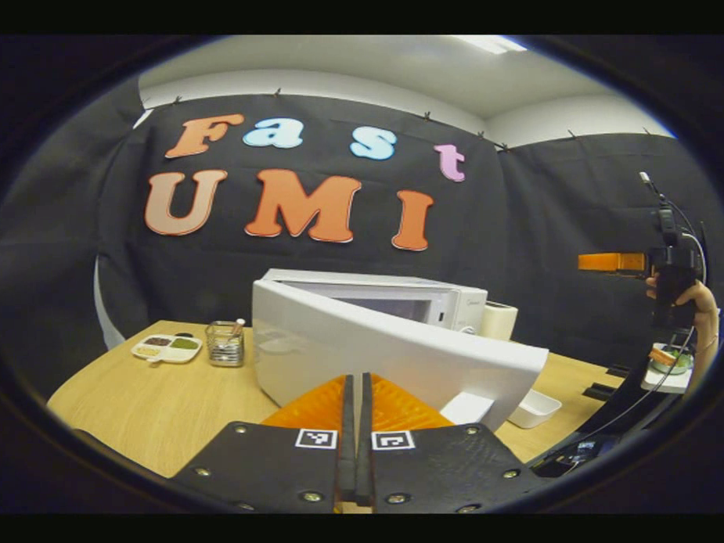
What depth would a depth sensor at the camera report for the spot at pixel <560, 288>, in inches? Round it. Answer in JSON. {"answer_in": 37}
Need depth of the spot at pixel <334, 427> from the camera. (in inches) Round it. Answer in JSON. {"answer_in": 3}
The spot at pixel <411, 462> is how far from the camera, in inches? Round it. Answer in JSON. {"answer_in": 2}
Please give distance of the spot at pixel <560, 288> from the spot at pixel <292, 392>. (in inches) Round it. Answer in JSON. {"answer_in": 49}
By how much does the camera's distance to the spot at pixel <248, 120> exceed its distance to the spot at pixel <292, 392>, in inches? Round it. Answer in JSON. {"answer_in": 19}
